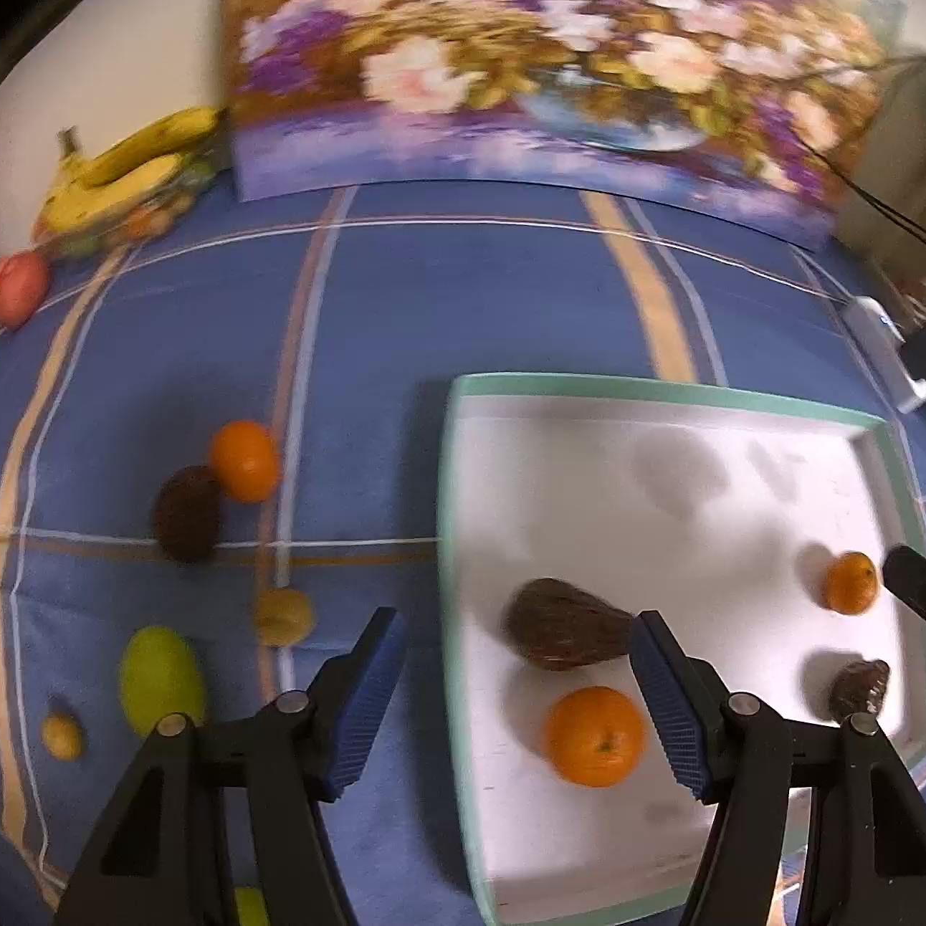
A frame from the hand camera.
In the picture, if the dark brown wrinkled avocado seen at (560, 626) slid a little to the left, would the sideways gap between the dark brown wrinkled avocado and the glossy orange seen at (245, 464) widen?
no

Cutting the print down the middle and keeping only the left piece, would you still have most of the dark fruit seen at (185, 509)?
yes

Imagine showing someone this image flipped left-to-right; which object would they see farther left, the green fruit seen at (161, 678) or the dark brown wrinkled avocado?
the dark brown wrinkled avocado

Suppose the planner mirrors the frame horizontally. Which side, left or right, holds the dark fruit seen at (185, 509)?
right

